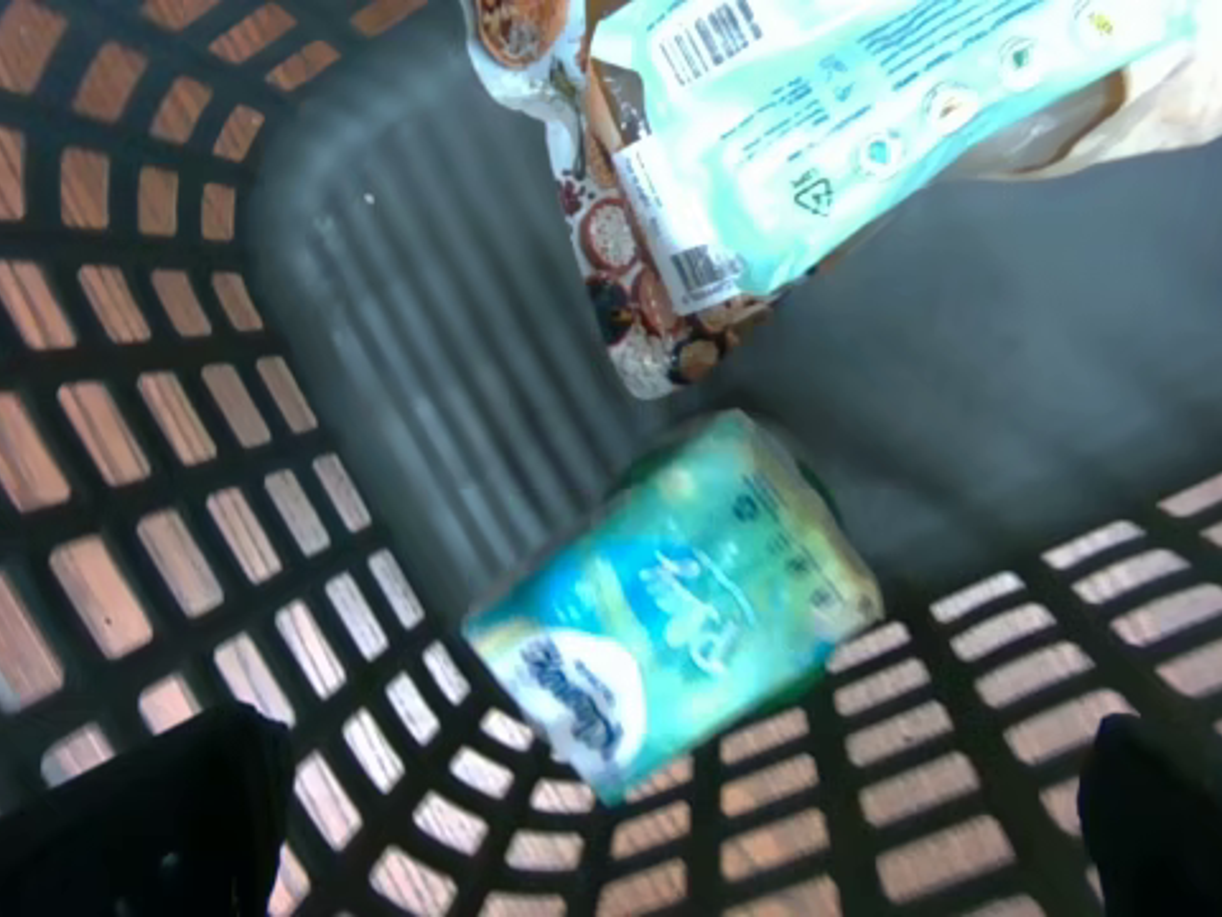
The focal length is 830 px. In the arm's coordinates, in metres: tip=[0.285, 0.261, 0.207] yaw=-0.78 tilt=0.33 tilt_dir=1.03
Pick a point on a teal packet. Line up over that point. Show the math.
Teal packet: at (686, 612)
Where the gripper would land: (698, 586)
Gap right in the picture ≈ -0.002 m
Gap up in the picture ≈ -0.005 m
Picture right, in the arm's axes = (cos(yaw), sin(yaw)) = (cos(-0.78), sin(-0.78)) = (0.711, -0.703)
Picture up, in the arm's axes = (-sin(yaw), cos(yaw)) = (0.703, 0.711)
Move = gap right × picture right + gap up × picture up = -0.002 × (0.711, -0.703) + (-0.005) × (0.703, 0.711) = (-0.005, -0.002) m
Goal = tip + move = (0.285, 0.261) + (-0.005, -0.002) = (0.280, 0.259) m
Length of the move = √((-0.005)² + (-0.002)²) = 0.005 m
Lined up already (within 0.02 m)? 0.005 < 0.02, so yes
